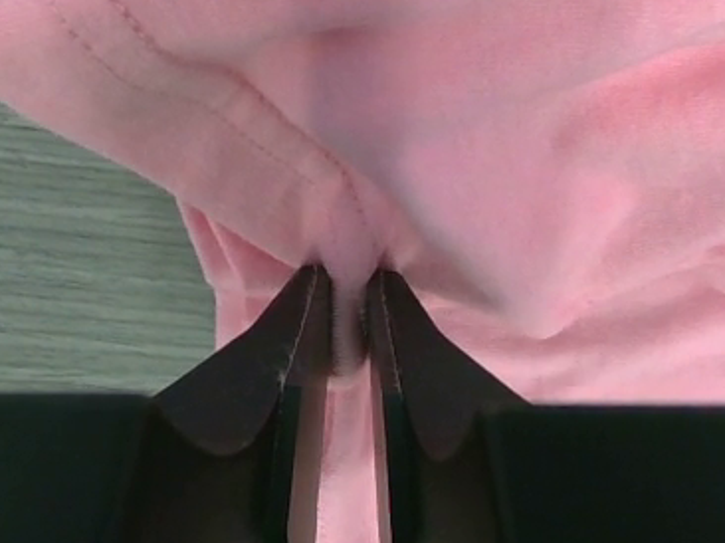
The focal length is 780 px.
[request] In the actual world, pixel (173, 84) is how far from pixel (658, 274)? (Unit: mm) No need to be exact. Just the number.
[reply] 90
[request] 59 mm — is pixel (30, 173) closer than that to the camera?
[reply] Nope
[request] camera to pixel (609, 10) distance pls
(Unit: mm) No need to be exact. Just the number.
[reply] 102
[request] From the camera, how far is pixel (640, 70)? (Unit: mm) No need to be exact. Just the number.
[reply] 117
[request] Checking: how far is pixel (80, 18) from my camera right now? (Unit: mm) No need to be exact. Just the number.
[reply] 101
